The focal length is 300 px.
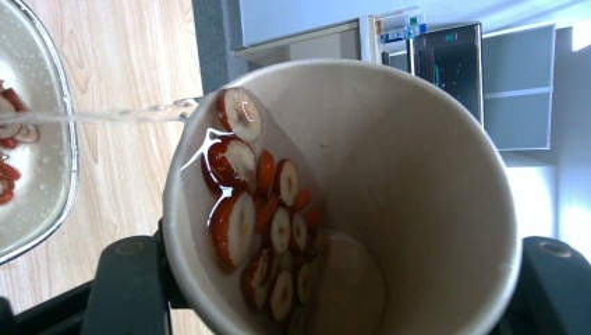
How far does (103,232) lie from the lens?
1.054ft

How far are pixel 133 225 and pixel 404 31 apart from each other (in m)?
1.501

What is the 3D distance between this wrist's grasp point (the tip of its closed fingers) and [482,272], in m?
0.059

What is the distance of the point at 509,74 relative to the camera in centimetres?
178.8

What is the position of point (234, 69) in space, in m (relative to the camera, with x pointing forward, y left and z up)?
(1.614, 0.319, 0.524)

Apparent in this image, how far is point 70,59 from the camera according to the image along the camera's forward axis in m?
0.297

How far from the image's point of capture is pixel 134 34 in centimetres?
36.5

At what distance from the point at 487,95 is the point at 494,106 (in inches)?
3.21

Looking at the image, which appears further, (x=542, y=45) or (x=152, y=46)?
(x=542, y=45)

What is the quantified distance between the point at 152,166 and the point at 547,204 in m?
2.771

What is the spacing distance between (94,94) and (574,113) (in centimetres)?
272.9

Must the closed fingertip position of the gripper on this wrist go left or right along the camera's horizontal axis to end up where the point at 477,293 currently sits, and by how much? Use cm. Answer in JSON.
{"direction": "right", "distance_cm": 2.9}

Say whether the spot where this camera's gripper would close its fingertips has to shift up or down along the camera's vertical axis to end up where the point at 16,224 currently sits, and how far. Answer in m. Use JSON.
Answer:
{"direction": "down", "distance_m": 0.023}

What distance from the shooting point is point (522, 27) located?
5.289 feet

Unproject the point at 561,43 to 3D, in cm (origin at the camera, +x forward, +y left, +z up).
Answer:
(196.7, -174.0, 80.6)

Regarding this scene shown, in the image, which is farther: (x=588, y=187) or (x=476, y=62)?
(x=588, y=187)

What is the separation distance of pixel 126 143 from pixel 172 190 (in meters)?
0.330

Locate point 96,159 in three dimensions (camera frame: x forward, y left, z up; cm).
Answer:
(31.8, 20.9, 0.8)

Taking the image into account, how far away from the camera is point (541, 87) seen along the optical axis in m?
1.746

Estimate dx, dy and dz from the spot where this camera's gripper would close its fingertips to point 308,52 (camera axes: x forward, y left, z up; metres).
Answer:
(1.364, -0.060, 0.568)

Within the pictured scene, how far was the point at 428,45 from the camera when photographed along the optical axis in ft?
5.367

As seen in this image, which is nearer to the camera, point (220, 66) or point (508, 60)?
point (220, 66)

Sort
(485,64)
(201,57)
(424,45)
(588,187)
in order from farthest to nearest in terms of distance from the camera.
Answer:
(588,187), (485,64), (424,45), (201,57)

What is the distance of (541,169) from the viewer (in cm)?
218.9

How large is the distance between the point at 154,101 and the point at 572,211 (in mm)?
2858

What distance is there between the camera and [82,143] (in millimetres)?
305

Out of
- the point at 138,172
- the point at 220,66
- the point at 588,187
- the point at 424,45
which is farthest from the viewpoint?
the point at 588,187
